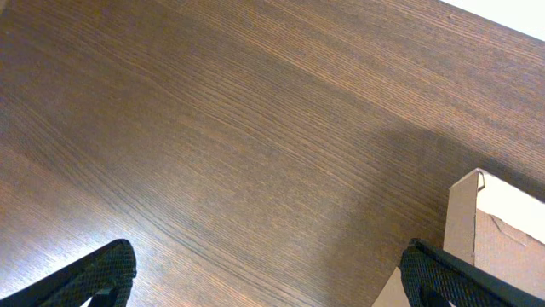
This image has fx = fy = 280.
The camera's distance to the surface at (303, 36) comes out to 36 centimeters.
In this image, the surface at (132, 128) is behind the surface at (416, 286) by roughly 29 centimeters.
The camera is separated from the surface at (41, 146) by 39 centimeters.
